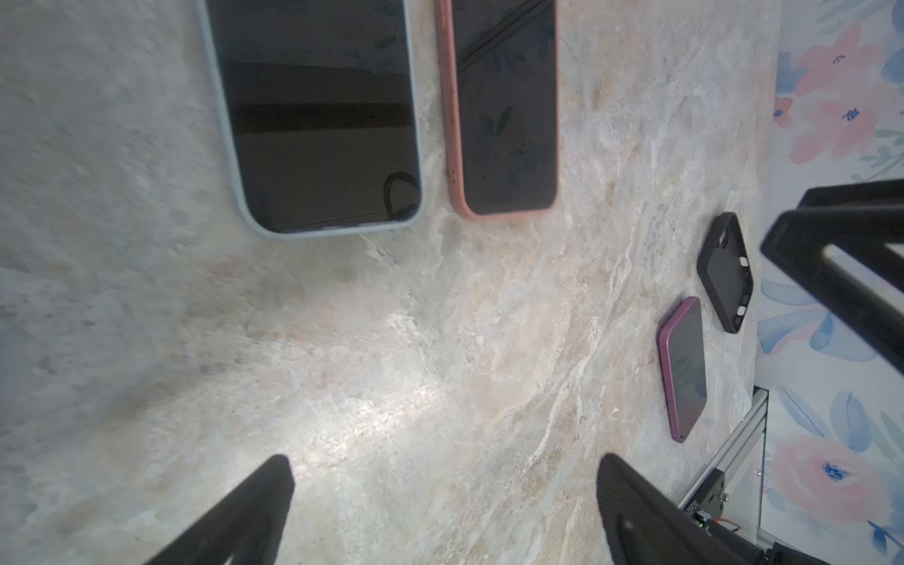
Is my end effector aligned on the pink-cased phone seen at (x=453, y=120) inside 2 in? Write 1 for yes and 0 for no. 0
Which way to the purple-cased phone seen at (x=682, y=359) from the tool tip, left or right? right
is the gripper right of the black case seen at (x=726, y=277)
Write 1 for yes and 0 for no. 0
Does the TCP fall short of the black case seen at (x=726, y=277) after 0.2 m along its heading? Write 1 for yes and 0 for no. 1
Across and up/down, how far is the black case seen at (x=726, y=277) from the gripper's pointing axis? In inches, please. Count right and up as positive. [13.2, -2.6]
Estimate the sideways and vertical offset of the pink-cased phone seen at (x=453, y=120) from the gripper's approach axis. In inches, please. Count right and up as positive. [0.3, 3.4]
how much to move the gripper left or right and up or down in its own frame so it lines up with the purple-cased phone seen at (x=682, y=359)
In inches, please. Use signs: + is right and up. [9.7, -4.5]
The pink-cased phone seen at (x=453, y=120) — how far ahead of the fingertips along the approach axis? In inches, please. 4.2
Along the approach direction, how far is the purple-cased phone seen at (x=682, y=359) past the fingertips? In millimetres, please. 192
